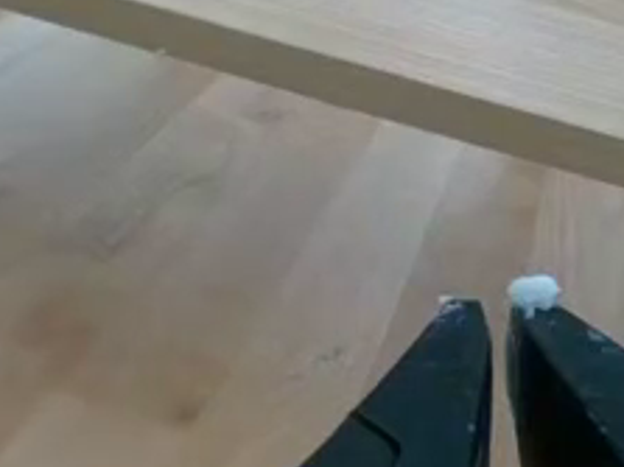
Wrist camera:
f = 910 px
By my estimate, pixel column 384, row 272 is 381 mm from the camera.
By my estimate, pixel column 443, row 334 is 93 mm from the camera.
By my estimate, pixel column 149, row 102 is 473 mm from the camera.
By my estimate, pixel column 591, row 415 is 74 mm from the camera.
